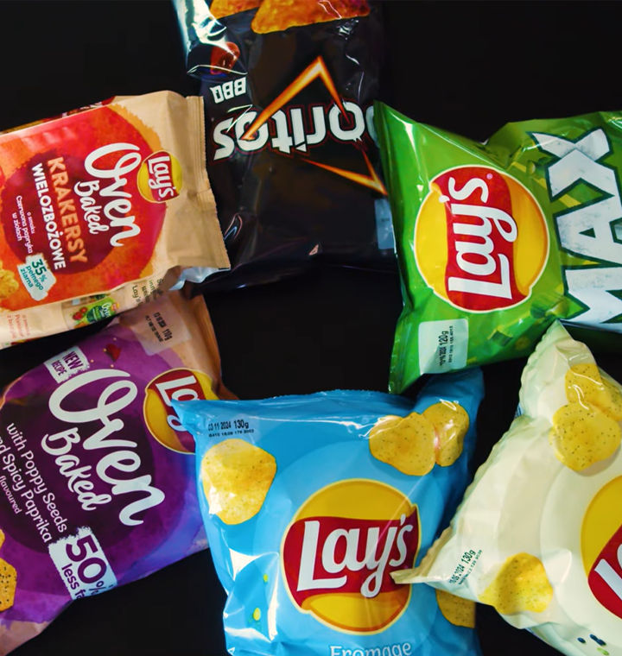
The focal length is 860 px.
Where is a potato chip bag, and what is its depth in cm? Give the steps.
Location: (331, 520)
Opposite edges: (284, 398), (383, 654)
Apparent span = sqrt((383 - 284)^2 + (654 - 398)^2) = 274 px
Actual span: about 18.5 cm
Distance = focal length * actual span / apparent span = 860 * 18.5 / 274 = 58.1 cm
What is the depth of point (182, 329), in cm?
63.6
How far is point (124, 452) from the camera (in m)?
0.61
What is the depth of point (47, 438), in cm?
60.8
